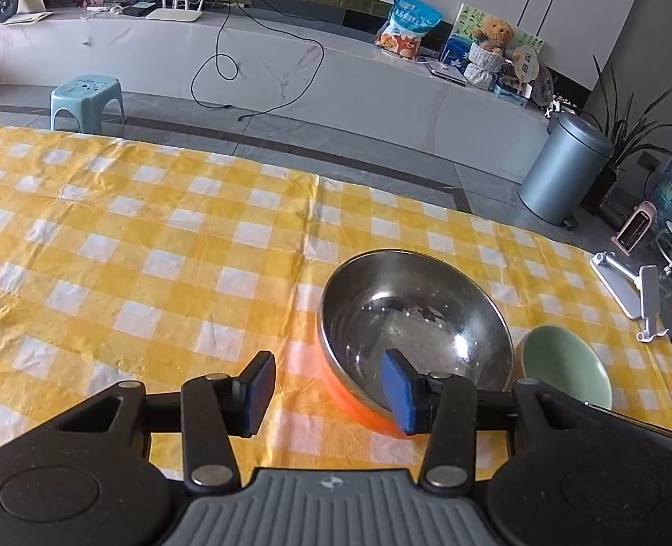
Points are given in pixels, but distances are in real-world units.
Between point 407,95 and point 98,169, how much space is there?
1153mm

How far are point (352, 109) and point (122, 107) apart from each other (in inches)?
30.36

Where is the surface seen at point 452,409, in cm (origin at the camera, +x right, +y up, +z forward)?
(2.6, -3.1, 8.4)

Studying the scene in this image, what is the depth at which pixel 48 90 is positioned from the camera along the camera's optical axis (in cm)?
113.5

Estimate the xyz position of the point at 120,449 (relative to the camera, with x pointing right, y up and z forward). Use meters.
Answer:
(-0.040, -0.033, 0.061)

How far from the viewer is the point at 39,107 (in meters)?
1.05

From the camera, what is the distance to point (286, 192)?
388mm

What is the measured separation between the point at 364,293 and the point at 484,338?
0.08 meters

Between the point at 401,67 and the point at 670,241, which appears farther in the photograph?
the point at 670,241

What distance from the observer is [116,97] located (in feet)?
3.28

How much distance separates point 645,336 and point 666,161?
6.599 feet

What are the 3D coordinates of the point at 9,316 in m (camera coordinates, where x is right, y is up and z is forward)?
(-0.233, -0.033, 0.215)

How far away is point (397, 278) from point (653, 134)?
80.45 inches

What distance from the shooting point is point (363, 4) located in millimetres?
1254

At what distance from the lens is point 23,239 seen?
26.1 centimetres

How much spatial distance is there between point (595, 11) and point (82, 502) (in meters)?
1.89

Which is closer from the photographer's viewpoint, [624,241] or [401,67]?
[401,67]

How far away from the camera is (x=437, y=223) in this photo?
16.54 inches

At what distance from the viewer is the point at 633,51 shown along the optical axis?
119.7 cm

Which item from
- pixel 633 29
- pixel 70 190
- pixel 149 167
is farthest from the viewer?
pixel 633 29

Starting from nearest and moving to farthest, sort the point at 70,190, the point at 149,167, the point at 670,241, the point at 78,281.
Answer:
the point at 78,281, the point at 70,190, the point at 149,167, the point at 670,241

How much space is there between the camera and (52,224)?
0.28 meters

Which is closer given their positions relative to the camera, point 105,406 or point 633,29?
point 105,406
